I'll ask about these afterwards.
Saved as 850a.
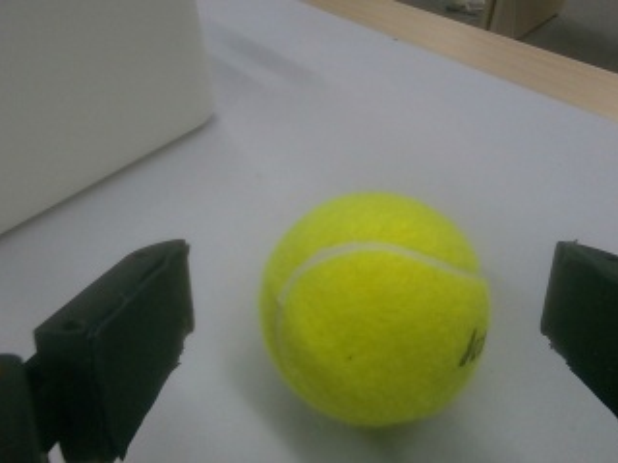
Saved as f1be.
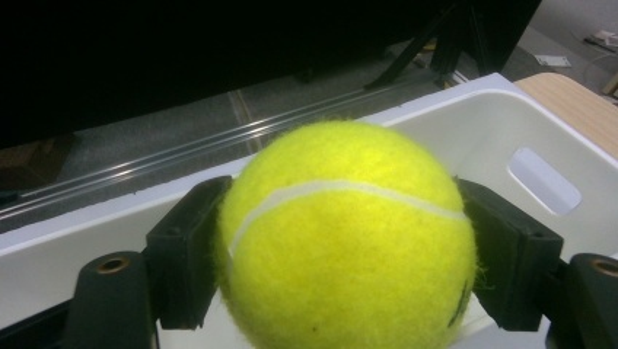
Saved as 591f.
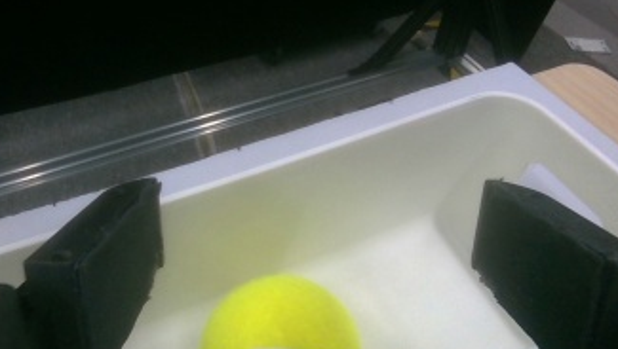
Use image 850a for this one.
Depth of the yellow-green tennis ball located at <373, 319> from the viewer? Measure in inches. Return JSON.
{"answer_in": 3.8}

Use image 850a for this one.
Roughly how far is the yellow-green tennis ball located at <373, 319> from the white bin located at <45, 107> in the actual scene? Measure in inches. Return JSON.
{"answer_in": 6.4}

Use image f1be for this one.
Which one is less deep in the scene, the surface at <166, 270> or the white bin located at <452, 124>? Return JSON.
{"answer": "surface at <166, 270>"}

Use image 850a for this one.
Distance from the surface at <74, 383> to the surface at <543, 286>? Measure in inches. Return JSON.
{"answer_in": 6.5}

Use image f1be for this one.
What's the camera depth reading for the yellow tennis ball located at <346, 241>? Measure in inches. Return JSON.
{"answer_in": 1.9}

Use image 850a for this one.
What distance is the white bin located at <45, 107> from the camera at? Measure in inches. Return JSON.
{"answer_in": 7.0}

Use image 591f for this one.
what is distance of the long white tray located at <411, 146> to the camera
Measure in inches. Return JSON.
{"answer_in": 7.4}

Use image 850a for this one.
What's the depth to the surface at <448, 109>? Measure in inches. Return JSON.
{"answer_in": 9.6}

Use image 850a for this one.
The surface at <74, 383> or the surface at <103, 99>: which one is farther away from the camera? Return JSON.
{"answer": "surface at <103, 99>"}

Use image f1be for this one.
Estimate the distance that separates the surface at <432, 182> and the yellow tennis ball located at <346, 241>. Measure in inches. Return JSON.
{"answer_in": 0.8}

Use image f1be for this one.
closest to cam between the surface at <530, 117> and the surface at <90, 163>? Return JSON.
{"answer": "surface at <530, 117>"}

